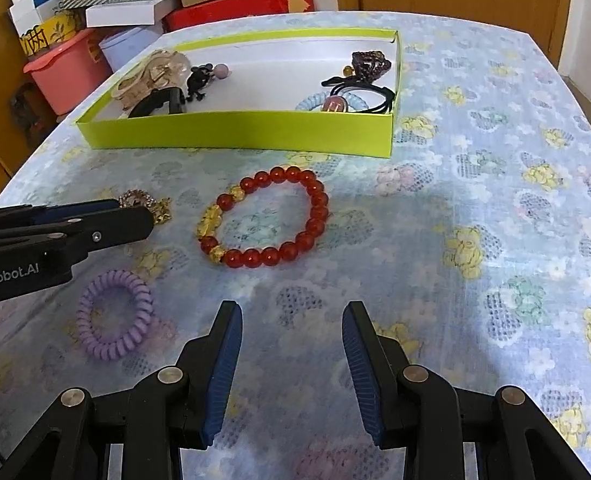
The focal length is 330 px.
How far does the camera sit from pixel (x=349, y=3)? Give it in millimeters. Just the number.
830
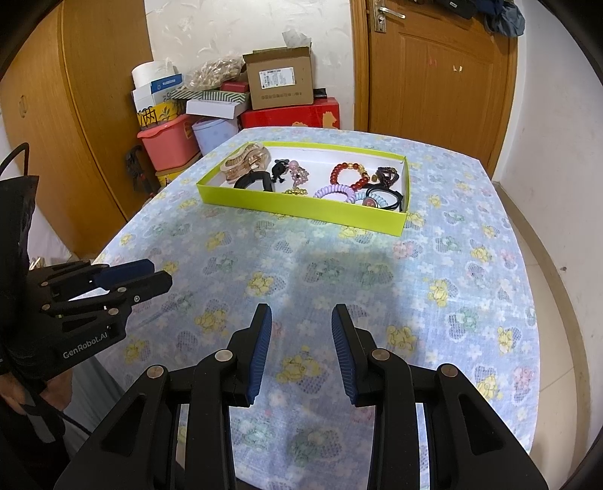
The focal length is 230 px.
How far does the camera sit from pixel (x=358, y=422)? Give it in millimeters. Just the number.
127
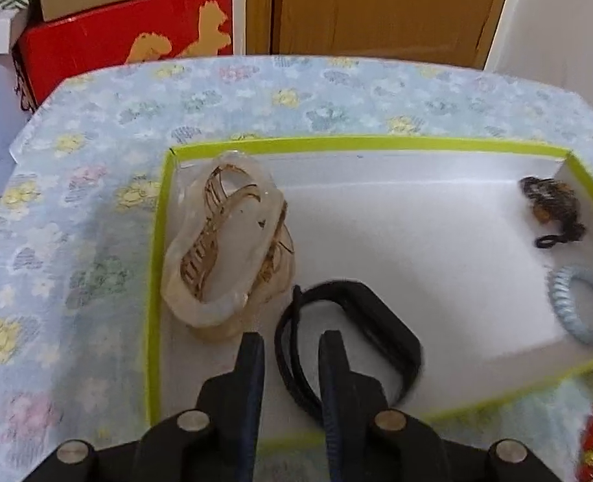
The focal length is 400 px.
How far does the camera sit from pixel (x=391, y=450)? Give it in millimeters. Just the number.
71
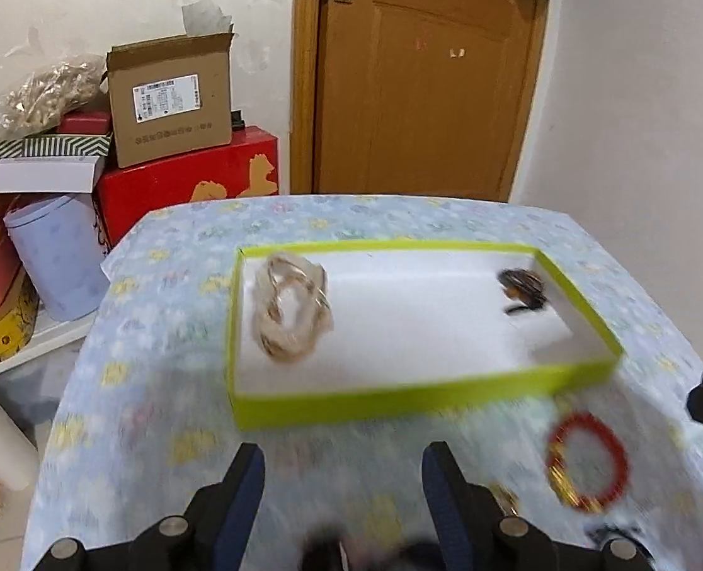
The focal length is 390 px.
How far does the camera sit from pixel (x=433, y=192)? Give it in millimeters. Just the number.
1293
